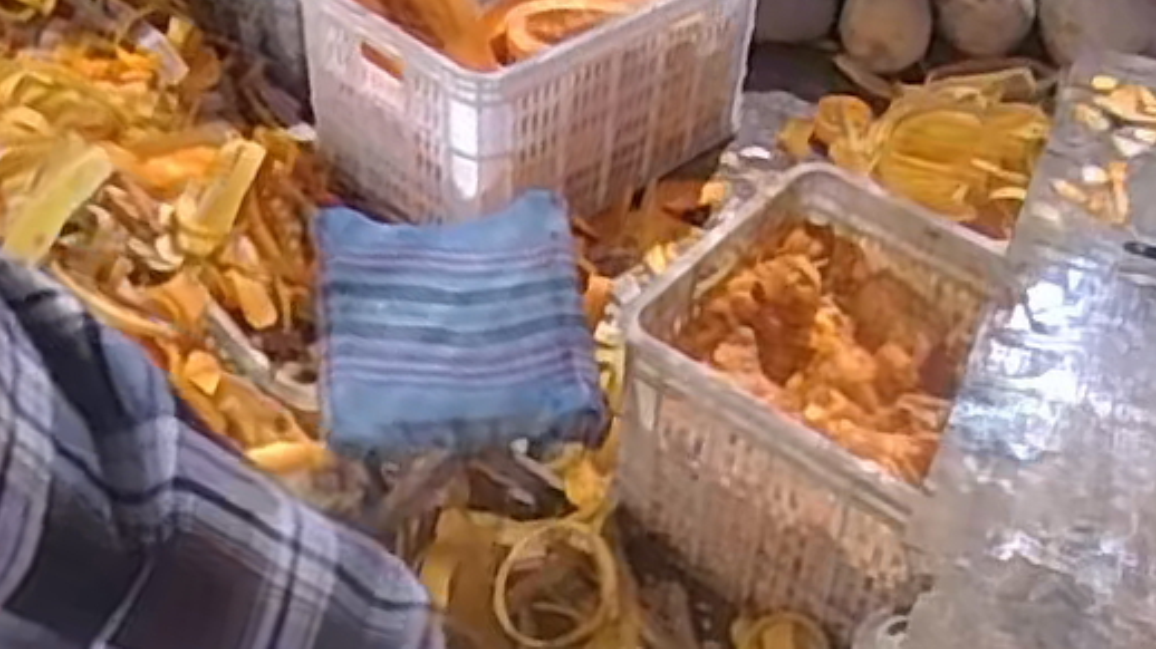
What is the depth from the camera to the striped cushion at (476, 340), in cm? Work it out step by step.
Opposite edges: (320, 335), (591, 335)
Real size across the line of sight ~ 25.2 cm
Apparent size = 591 - 320 = 271 px
Focal length ~ 1420 px
Depth = focal length * real size / apparent size = 1420 * 25.2 / 271 = 132.0 cm
